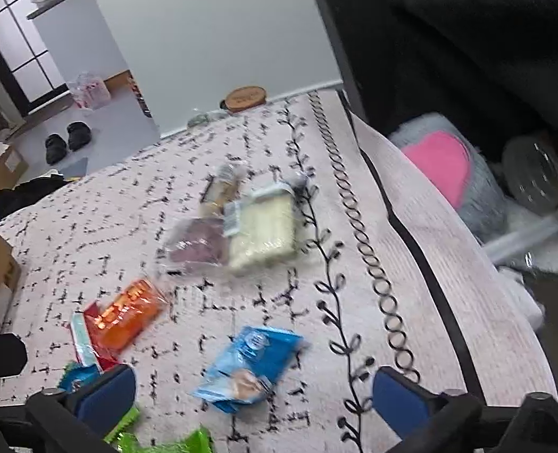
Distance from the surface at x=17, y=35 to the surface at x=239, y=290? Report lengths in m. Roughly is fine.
3.17 m

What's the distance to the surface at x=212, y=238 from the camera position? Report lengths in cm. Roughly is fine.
26 cm

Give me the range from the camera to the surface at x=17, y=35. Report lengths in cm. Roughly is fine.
227 cm

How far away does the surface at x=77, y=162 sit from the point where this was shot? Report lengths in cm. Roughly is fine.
162 cm

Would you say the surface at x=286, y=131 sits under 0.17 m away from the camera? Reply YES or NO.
NO

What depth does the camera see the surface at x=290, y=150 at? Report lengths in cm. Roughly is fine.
33 cm

